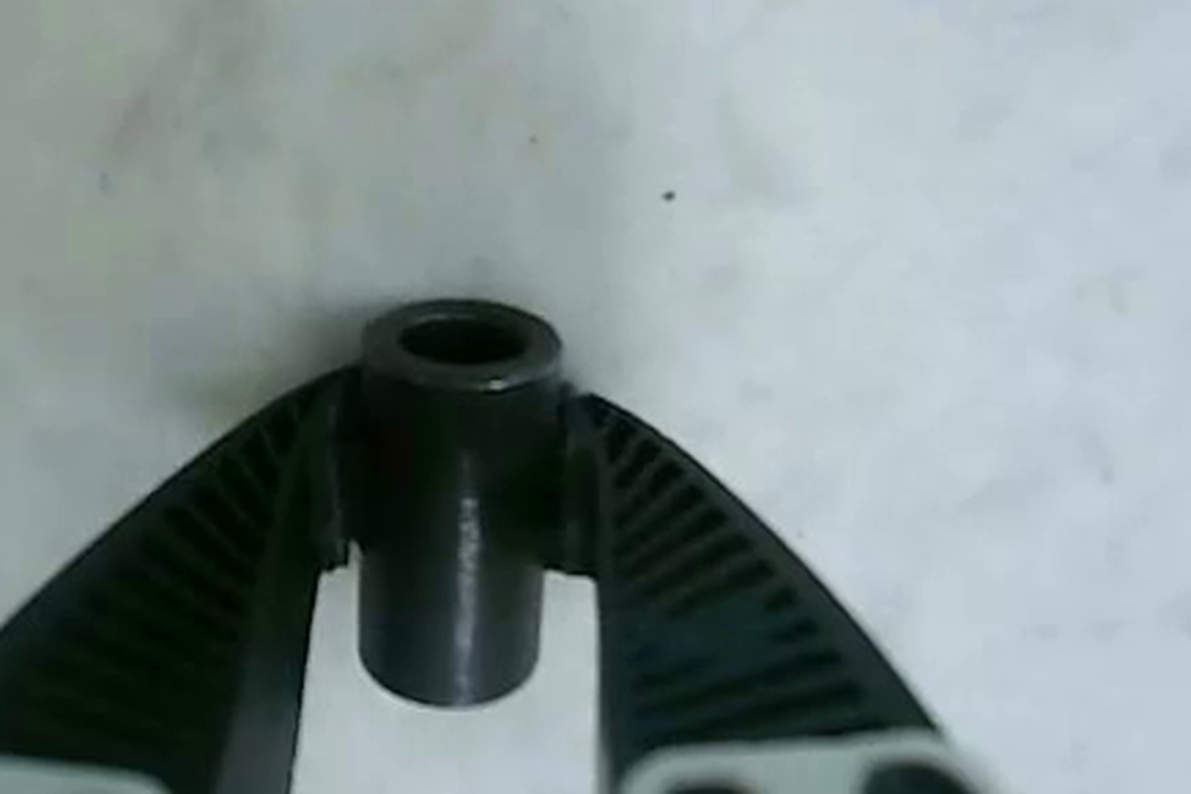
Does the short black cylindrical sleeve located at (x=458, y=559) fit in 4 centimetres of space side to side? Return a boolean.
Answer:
true
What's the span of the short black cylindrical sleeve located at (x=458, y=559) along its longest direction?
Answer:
close to 38 millimetres
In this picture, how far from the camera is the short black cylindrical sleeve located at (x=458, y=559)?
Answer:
Close to 111 millimetres.
